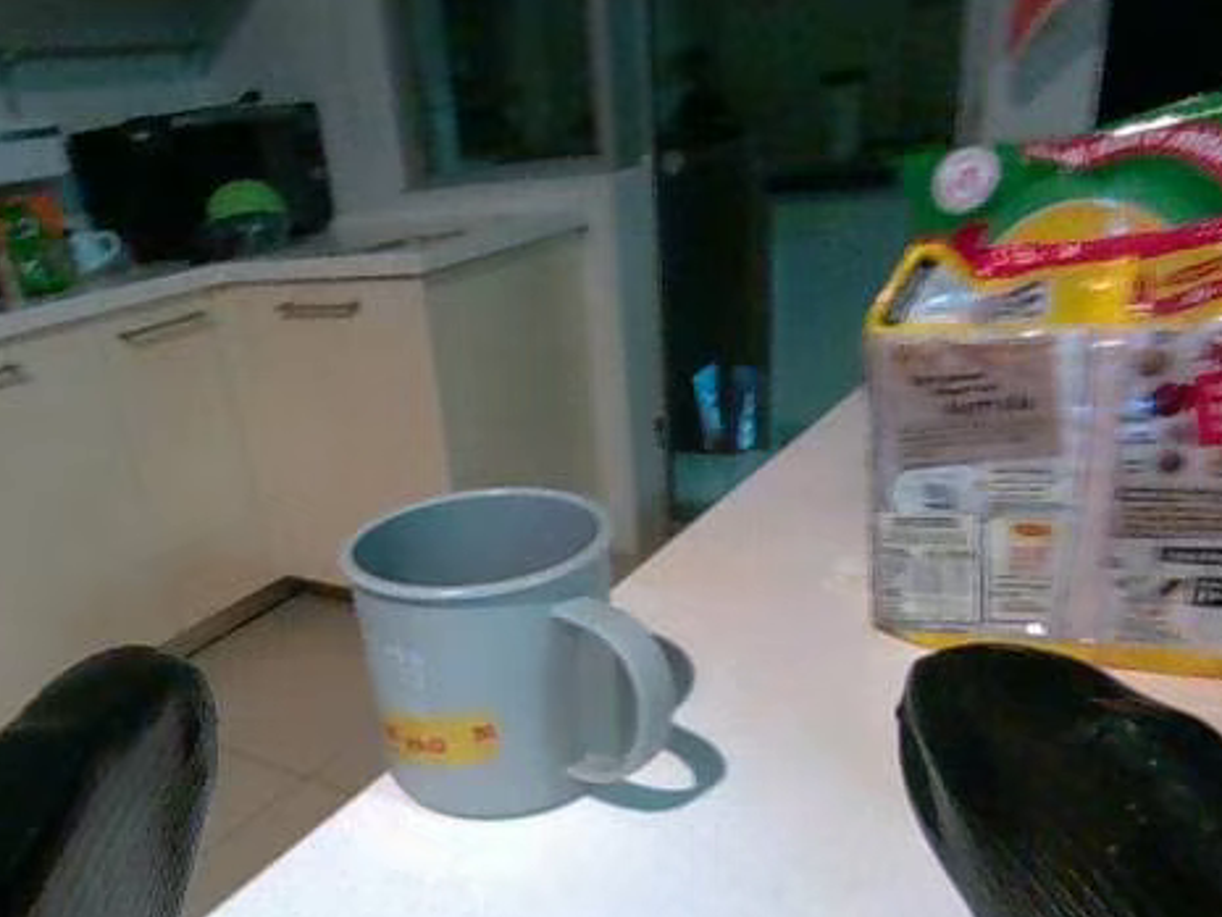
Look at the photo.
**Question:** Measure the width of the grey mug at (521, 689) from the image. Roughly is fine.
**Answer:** 78 millimetres.

